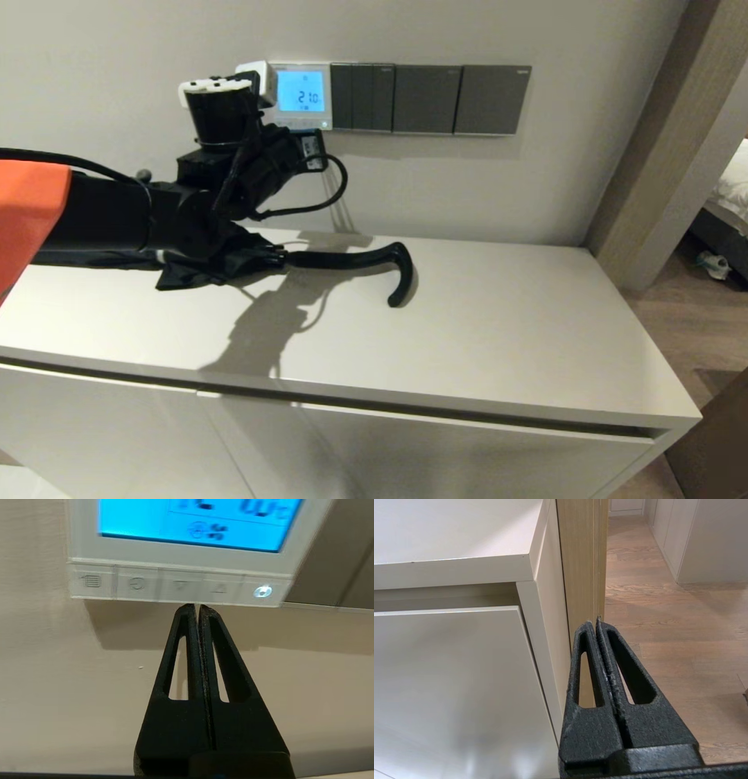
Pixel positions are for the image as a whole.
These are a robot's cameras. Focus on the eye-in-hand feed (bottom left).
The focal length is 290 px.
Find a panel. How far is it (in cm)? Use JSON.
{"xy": [195, 553], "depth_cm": 10.6}
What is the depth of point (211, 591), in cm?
11.6
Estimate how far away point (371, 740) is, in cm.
28.6
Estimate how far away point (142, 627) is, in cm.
14.4
